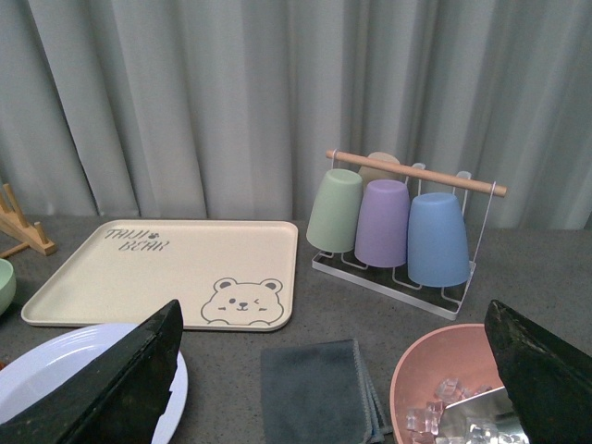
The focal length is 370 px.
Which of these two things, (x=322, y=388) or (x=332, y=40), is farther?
(x=332, y=40)

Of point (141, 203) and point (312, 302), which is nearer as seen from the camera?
point (312, 302)

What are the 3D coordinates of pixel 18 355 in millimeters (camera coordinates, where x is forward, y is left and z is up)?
(462, 353, -164)

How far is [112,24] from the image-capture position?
22.94 inches

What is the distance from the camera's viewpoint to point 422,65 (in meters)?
0.617

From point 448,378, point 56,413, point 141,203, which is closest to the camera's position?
point 56,413

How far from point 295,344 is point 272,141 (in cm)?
36.3

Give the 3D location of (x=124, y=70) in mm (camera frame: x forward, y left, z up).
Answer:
(616, 290, 263)

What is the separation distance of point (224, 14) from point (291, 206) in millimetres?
358

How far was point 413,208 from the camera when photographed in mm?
468

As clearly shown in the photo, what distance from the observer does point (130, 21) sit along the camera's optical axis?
54.4 centimetres

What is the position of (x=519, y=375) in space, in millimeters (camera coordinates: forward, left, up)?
(86, -53, -35)

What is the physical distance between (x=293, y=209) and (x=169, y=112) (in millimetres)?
296

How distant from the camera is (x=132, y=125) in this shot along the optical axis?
2.216 feet

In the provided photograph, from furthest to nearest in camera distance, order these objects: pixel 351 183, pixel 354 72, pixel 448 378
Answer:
pixel 354 72, pixel 351 183, pixel 448 378

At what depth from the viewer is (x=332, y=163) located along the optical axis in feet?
1.846

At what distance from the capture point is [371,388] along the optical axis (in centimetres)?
39.2

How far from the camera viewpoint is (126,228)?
0.719 meters

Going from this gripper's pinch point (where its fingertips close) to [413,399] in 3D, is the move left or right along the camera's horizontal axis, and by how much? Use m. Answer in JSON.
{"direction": "right", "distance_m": 0.101}

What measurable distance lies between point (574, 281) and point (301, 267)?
1.400ft

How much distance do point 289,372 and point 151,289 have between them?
0.266m

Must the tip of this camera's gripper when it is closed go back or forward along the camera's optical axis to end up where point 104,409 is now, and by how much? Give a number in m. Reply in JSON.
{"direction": "back", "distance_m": 0.034}

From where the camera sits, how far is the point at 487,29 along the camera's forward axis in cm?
54.9

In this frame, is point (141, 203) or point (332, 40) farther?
point (141, 203)

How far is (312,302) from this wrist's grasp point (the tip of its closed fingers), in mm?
442

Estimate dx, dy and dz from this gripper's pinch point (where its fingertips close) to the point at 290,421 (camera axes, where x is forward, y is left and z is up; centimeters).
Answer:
(27.0, 1.4, -17.5)

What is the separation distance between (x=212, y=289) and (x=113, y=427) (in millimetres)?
503
